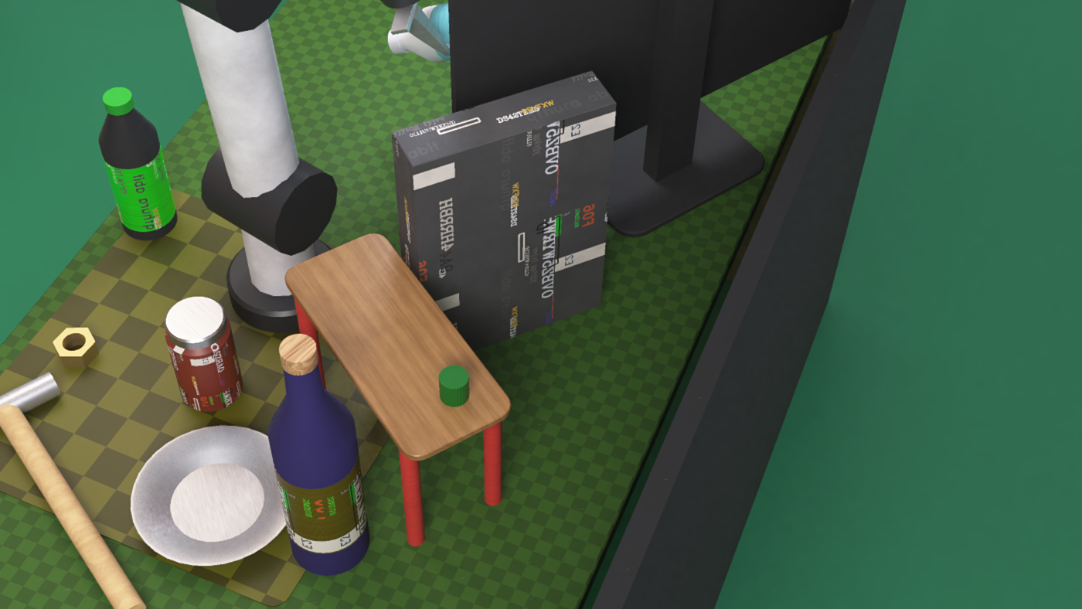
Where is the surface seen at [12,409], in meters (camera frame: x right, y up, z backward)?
(-0.536, -0.107, -1.500)

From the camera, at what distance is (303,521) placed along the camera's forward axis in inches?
52.83

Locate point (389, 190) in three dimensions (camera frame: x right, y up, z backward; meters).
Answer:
(-0.179, 0.135, -1.748)

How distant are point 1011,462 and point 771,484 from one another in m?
0.372

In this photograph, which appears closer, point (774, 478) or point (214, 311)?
point (214, 311)

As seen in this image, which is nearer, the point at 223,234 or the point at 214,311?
the point at 214,311

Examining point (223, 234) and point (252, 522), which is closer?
point (252, 522)

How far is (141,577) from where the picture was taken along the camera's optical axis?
1.409m

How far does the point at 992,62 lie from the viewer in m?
2.846

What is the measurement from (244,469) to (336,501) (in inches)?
7.79

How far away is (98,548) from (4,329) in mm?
1090

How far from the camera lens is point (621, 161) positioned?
5.814ft

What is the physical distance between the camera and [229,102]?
1.368 metres

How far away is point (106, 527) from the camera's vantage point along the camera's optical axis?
4.730ft

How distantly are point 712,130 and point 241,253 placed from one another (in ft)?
1.934

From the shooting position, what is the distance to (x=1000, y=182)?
2636 mm

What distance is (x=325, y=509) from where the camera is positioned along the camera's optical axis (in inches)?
52.16
